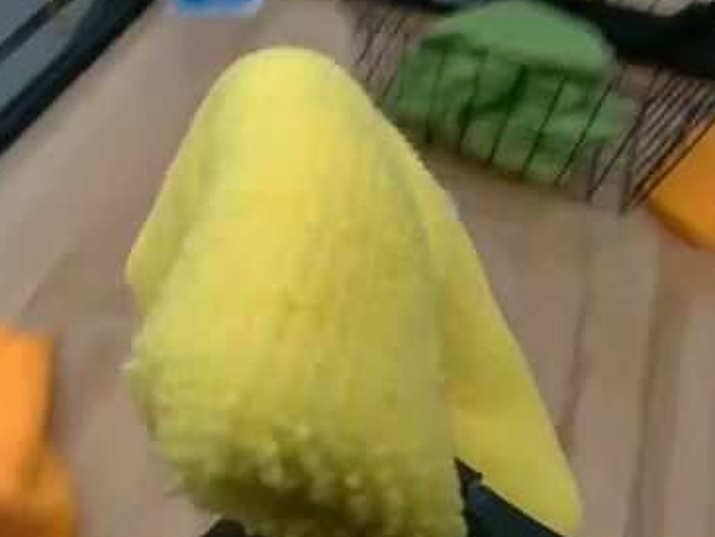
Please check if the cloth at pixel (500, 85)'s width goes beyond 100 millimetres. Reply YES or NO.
YES.
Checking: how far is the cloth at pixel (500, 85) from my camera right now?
498 millimetres.
